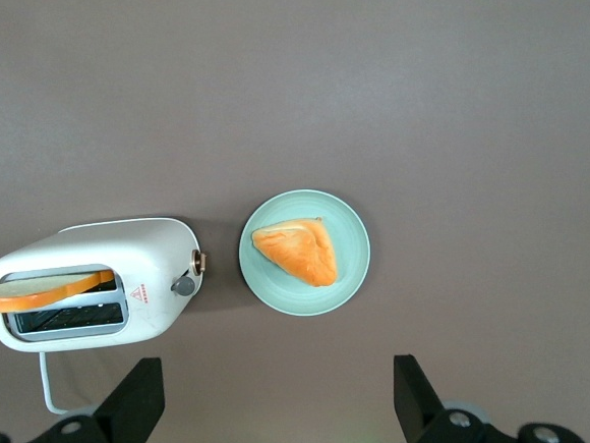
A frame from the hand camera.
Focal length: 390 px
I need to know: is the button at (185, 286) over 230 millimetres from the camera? Yes
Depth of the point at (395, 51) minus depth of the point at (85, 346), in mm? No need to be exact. About 78 millimetres
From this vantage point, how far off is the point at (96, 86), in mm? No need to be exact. About 578 millimetres
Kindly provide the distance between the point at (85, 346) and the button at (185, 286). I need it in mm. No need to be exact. About 144 millimetres
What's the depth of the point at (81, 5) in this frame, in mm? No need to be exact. About 557 millimetres
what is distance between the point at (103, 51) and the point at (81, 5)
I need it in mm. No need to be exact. About 66 millimetres
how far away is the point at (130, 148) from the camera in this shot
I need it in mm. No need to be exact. About 594 millimetres
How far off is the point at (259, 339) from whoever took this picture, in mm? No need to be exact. About 653 millimetres
